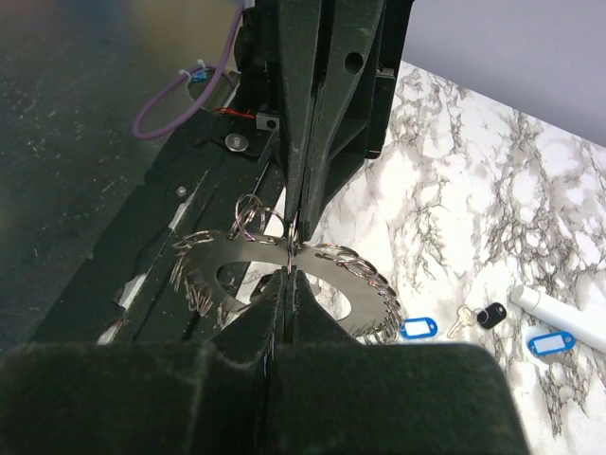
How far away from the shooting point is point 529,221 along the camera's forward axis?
552 millimetres

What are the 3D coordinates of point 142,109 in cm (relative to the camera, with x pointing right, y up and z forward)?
(-21.2, 15.6, 47.9)

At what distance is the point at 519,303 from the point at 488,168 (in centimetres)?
23.0

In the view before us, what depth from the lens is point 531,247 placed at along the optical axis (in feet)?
1.73

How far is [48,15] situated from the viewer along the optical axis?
52.4cm

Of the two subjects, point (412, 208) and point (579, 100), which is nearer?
point (412, 208)

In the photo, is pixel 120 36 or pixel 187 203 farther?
pixel 120 36

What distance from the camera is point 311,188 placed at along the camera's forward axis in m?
0.16

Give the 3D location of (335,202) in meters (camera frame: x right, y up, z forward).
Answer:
(0.039, 0.035, 0.484)

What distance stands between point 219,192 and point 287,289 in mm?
347

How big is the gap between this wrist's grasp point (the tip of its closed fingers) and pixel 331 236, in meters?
0.31

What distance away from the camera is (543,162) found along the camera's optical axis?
0.63 metres

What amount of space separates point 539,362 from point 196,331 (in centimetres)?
39.8

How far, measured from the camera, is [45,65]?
0.48m

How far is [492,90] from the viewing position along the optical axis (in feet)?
2.32

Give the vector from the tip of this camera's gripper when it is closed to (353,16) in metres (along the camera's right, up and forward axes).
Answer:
(0.026, 0.110, 0.007)

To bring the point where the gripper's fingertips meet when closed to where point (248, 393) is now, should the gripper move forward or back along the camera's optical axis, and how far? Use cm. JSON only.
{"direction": "back", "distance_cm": 10.0}

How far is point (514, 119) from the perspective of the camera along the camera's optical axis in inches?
26.45

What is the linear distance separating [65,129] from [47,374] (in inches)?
19.82

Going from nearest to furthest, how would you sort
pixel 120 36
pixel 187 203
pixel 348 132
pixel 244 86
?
1. pixel 348 132
2. pixel 187 203
3. pixel 244 86
4. pixel 120 36

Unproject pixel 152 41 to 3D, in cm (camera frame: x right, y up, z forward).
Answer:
(-22.7, 28.0, 54.7)

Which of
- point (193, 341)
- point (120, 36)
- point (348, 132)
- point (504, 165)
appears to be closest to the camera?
point (348, 132)

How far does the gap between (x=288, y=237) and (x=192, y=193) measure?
30.3cm

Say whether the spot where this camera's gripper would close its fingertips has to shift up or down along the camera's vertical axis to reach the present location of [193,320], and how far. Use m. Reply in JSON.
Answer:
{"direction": "down", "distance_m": 0.072}

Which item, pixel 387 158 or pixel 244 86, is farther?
pixel 387 158

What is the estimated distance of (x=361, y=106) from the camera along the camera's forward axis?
195mm

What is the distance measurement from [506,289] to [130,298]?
1.473 ft
